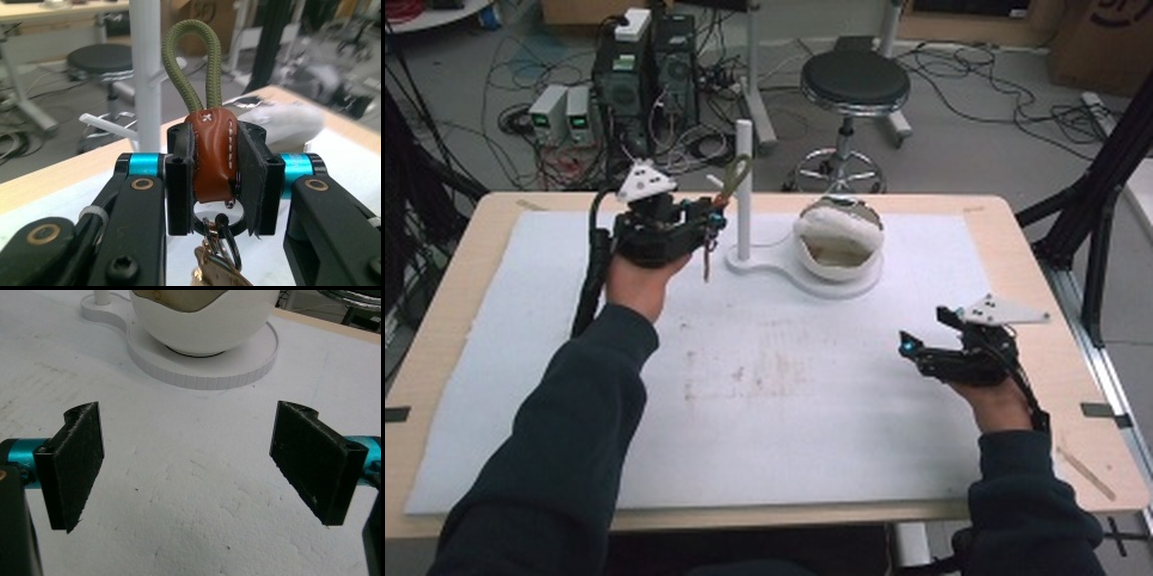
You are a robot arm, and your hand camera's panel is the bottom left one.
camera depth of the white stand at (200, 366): 247 mm
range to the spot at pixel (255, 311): 213 mm
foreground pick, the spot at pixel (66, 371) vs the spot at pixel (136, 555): the spot at pixel (136, 555)
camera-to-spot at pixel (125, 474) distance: 180 mm
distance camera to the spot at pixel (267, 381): 261 mm
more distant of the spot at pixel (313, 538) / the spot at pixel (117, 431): the spot at pixel (117, 431)
